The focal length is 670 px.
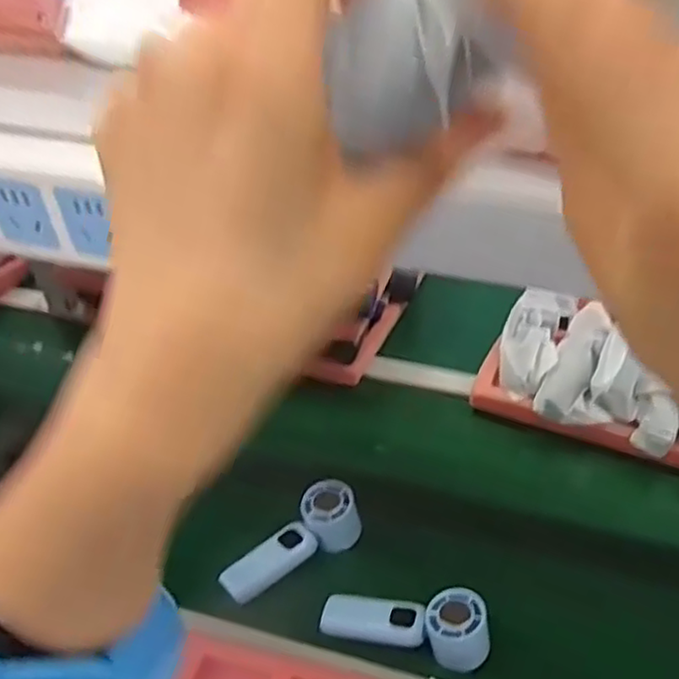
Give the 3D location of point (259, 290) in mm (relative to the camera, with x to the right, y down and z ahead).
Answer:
(-19, -10, 183)

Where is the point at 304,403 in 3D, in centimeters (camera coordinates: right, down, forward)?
(-4.6, 10.0, 98.6)

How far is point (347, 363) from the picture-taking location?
90.0cm

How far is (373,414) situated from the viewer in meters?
0.951

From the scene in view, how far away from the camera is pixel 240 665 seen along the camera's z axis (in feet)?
1.792

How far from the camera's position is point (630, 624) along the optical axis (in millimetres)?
639

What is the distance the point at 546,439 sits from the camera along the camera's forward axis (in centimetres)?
86.1

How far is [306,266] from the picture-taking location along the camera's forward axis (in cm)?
19.1

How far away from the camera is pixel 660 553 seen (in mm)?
641

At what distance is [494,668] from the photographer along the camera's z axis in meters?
0.713

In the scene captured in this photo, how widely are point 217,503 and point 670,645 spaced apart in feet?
2.032

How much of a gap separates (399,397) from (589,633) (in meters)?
0.410

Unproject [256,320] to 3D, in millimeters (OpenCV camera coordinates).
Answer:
(-21, -3, 186)

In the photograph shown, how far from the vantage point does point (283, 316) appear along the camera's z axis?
0.191m
